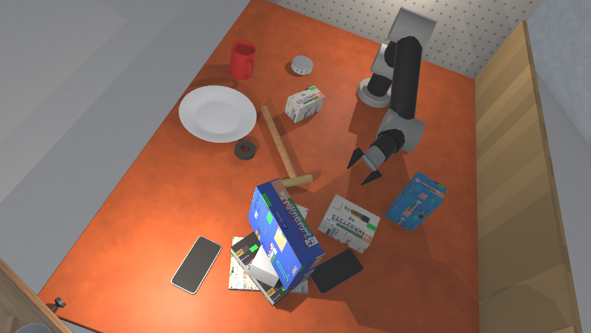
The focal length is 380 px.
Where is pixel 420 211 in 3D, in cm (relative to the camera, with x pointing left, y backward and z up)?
(-37.1, -113.3, -13.2)

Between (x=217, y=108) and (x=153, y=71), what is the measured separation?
43.56 inches

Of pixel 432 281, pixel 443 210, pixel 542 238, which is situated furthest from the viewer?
pixel 443 210

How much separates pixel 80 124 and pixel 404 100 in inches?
62.27

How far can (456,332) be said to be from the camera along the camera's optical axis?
3.486 ft

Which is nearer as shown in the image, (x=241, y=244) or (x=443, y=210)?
(x=241, y=244)

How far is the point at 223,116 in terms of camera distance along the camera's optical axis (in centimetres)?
131.8

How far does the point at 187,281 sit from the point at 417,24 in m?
1.004

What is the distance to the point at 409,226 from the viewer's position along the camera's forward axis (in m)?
1.206

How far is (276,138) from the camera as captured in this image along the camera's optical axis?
1289 millimetres

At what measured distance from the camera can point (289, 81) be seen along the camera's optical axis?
4.926 feet

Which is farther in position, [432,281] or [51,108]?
[51,108]

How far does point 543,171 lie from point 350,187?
55.0 cm

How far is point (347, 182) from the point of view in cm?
128.0

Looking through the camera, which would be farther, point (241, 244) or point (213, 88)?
point (213, 88)

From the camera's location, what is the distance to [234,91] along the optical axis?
54.02 inches

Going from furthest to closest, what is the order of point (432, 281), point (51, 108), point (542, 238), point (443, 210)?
point (51, 108), point (443, 210), point (432, 281), point (542, 238)

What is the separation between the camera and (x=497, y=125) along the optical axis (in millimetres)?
1419

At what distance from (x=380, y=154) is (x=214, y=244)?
0.556m

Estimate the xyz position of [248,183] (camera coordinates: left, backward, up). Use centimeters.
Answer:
(14.7, -119.1, -5.2)

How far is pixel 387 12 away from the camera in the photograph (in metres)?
1.670

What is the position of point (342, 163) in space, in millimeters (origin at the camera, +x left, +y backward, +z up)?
(-161, -1320, 10)

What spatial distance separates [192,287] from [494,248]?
2.894 feet
